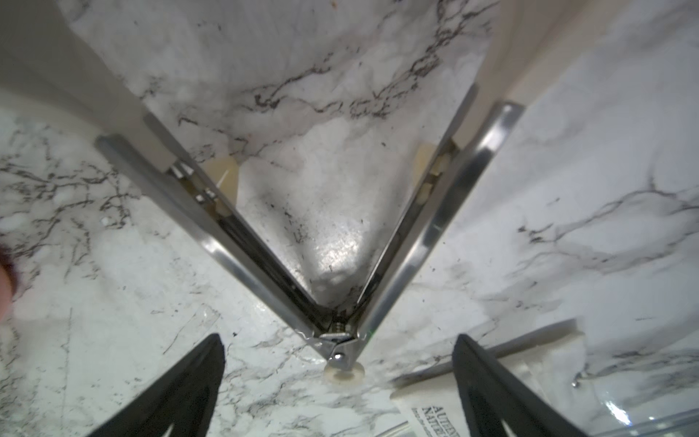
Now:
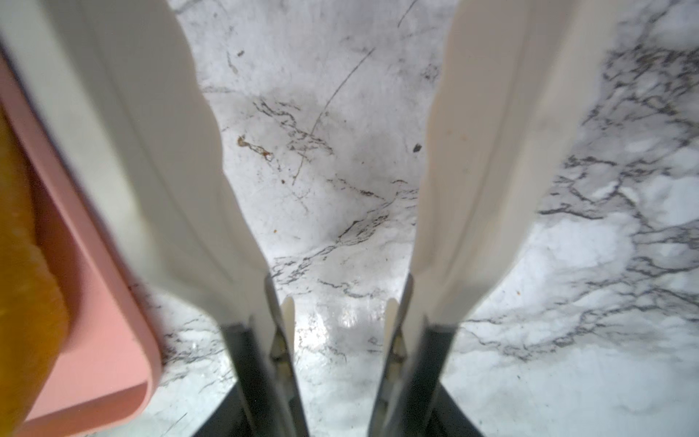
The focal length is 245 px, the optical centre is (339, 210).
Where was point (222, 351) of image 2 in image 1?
[51, 228]
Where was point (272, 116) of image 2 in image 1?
out of view
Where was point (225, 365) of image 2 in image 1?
[65, 245]
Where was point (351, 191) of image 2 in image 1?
out of view
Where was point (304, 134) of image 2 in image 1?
out of view
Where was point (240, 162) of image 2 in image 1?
out of view
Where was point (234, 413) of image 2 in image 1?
on the gripper
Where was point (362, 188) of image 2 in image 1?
out of view
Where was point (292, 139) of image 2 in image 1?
out of view
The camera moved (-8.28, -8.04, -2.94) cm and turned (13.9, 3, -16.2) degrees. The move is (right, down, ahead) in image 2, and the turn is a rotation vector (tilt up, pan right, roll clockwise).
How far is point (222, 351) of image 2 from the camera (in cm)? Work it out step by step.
Same point in image 1: (51, 228)
Lens distortion: small, but non-square pixels can throw off triangulation
Depth ~ 14.2 cm
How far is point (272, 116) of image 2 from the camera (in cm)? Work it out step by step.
Same point in image 1: out of view, so can't triangulate
Depth ~ 11.5 cm
